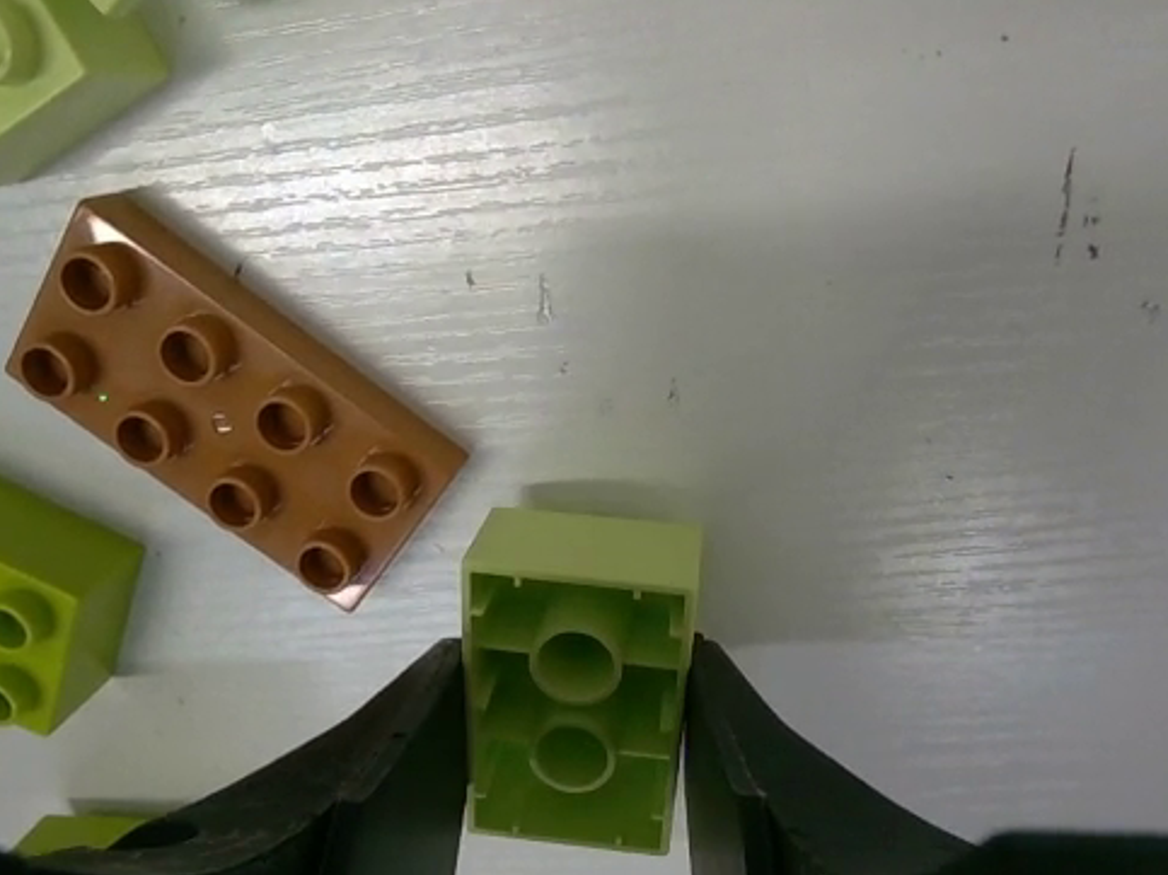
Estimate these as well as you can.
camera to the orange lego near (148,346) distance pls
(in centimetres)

~13.6 centimetres

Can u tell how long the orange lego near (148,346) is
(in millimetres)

~61 millimetres

